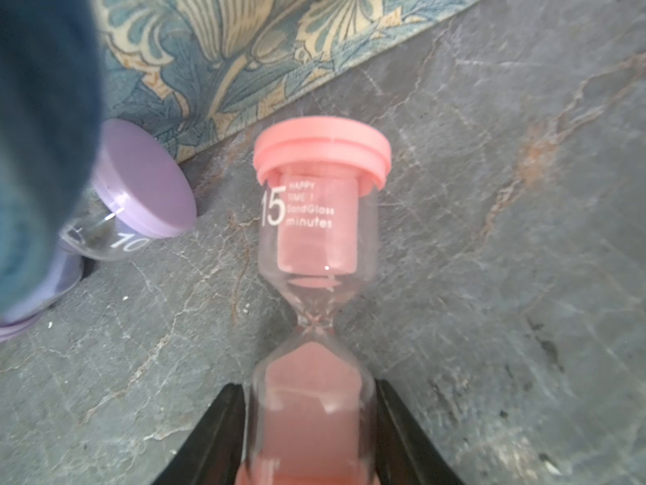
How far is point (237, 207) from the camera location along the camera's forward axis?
0.384ft

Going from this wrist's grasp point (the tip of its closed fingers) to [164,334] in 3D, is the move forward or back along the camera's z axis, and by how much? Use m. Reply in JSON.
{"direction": "forward", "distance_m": 0.021}

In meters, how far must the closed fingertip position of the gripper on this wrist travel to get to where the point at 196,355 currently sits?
0.052

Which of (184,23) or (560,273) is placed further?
(560,273)

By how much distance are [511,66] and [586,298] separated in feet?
0.261

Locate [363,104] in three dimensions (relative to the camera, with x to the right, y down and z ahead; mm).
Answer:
(16, -53, 113)

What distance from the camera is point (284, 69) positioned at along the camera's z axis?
11.5 cm

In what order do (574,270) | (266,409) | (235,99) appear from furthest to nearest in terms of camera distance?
(235,99) > (574,270) > (266,409)

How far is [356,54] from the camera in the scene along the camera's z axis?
0.366 feet

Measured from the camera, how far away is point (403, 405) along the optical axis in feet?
0.257

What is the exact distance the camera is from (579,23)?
0.337ft

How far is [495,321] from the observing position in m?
0.096

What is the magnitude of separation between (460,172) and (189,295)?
0.120 metres

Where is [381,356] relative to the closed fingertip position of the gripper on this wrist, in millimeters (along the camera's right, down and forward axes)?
(27, -12, 5)

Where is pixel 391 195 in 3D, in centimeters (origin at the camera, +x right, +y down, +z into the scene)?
(2.6, -1.7, 10.7)

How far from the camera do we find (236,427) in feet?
0.236

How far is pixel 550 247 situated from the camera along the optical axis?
0.096 m

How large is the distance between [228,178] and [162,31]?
0.055 meters

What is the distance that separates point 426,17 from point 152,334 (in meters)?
0.169

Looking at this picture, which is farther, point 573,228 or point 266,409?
point 573,228

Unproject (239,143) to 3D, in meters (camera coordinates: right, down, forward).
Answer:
(-0.038, -0.042, 0.120)

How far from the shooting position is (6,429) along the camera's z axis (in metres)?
0.125

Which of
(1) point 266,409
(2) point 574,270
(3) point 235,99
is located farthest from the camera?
(3) point 235,99

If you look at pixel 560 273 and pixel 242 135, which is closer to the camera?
pixel 560 273

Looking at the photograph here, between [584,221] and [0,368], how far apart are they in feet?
0.869

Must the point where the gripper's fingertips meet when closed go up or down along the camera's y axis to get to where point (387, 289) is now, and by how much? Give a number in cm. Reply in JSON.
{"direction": "up", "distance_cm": 3.4}
